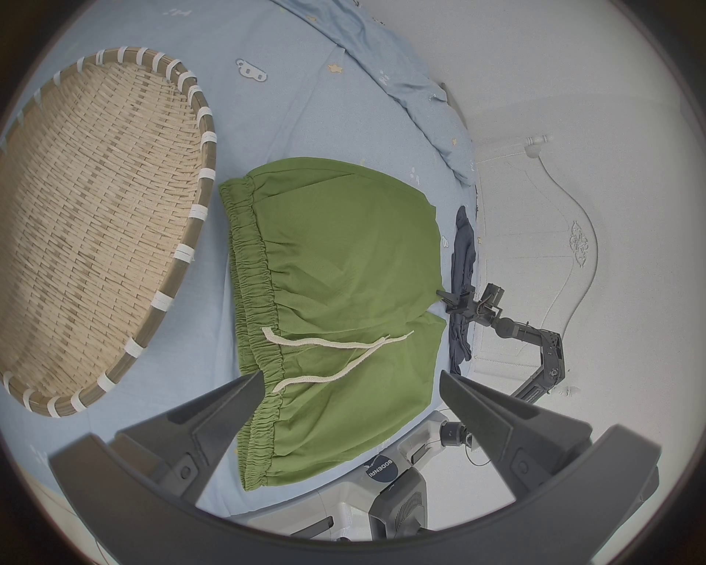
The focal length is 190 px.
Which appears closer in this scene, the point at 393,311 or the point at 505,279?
the point at 393,311

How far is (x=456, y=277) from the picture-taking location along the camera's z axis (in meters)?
0.623

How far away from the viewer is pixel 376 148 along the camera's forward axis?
0.326 m

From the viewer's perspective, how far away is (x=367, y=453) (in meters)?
0.309

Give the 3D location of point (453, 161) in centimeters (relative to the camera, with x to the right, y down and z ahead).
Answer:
(39.4, -47.2, 61.4)

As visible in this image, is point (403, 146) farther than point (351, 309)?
Yes

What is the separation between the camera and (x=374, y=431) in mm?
280

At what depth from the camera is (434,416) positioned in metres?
0.536

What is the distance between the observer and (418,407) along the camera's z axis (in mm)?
409

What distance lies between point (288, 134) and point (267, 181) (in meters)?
0.095

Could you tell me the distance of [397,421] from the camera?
334 millimetres

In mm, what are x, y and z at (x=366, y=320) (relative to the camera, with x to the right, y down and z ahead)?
(20, 54, 264)

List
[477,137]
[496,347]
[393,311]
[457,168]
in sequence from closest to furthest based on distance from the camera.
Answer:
[393,311], [457,168], [496,347], [477,137]

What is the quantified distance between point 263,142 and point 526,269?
3.731ft

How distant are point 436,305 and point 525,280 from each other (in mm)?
681

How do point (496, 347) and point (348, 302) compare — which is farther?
point (496, 347)

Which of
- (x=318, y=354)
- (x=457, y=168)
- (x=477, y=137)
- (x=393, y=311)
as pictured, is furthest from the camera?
(x=477, y=137)

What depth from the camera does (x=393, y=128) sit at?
0.371 metres

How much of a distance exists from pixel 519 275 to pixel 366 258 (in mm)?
977

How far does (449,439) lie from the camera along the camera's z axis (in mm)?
458

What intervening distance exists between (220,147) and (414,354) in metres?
0.474

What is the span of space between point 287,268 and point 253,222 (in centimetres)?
5.5

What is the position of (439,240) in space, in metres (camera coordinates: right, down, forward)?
(0.249, -0.119, 0.509)
